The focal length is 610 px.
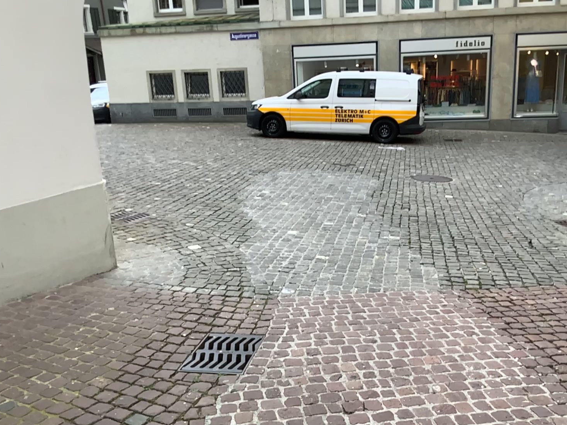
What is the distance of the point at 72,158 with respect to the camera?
192 inches

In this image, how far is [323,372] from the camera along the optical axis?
3.48 m

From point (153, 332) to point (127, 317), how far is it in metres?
0.34

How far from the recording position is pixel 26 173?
4522 mm

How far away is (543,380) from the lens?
3307mm

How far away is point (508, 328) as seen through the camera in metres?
4.11

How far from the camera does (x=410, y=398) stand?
10.3ft

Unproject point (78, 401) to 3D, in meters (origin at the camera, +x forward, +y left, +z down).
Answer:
(3.18, 1.06, 0.98)

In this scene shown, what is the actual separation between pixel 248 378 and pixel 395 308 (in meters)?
1.50

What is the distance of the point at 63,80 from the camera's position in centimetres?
482

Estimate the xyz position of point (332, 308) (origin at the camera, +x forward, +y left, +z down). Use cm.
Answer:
(452, -36, 72)

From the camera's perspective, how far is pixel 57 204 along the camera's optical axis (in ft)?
15.6

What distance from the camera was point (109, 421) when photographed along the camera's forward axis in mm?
2986

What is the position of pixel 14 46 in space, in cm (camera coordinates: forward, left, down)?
(442, 190, -117)
